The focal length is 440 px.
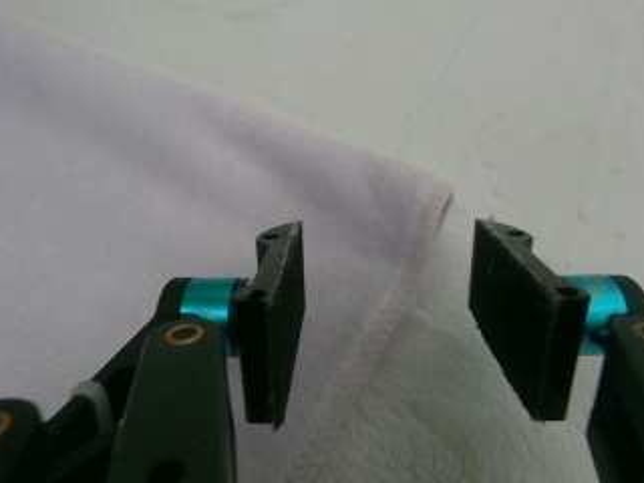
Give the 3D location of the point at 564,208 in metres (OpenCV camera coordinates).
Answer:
(0.072, -0.010, 0.125)

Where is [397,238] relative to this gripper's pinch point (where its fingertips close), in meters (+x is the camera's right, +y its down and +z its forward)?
(0.007, -0.007, 0.014)

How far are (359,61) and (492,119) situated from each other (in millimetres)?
54

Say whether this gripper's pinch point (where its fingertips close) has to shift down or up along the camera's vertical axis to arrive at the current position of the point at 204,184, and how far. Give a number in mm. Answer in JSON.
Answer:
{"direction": "up", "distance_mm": 25}

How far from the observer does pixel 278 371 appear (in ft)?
0.24

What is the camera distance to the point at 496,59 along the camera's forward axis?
0.16 metres

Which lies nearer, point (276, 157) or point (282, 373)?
point (282, 373)

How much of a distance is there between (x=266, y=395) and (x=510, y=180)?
10.0 centimetres

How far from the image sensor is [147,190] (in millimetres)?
143

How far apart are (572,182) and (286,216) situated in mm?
88

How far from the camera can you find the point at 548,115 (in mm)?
143

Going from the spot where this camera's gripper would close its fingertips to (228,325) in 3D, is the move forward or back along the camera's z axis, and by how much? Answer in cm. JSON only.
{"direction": "back", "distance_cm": 3.7}

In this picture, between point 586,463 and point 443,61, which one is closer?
point 586,463

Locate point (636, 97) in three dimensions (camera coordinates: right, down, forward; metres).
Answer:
(0.107, -0.049, 0.143)

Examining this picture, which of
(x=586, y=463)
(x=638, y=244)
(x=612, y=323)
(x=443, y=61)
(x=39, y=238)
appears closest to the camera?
(x=612, y=323)

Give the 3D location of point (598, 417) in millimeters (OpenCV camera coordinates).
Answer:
(44, 28, 67)

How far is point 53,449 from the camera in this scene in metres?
0.06

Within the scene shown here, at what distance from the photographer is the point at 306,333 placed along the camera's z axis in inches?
4.54

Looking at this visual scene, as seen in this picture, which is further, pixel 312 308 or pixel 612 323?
pixel 312 308

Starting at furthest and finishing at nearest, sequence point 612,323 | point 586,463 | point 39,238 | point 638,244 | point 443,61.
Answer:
1. point 443,61
2. point 39,238
3. point 638,244
4. point 586,463
5. point 612,323

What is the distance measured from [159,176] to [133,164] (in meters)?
0.01

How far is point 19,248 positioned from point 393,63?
0.456ft

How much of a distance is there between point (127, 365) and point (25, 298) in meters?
0.08

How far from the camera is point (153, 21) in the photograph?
186mm

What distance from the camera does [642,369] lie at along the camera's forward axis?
0.06m

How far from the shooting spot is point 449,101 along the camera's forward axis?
0.490ft

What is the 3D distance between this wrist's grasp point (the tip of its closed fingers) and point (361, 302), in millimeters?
12
